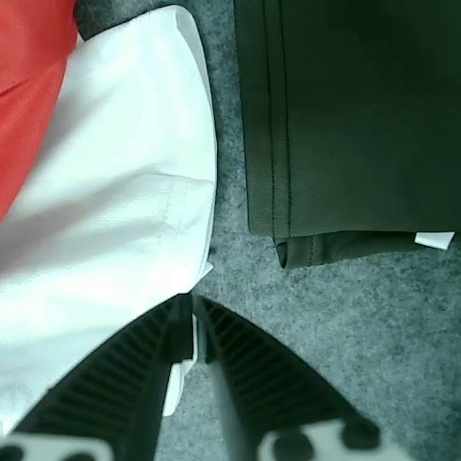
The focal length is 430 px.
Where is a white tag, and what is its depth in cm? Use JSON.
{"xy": [440, 240], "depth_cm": 20.0}
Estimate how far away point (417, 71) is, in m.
0.182
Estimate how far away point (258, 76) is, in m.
0.185
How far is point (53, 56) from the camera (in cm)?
14.7
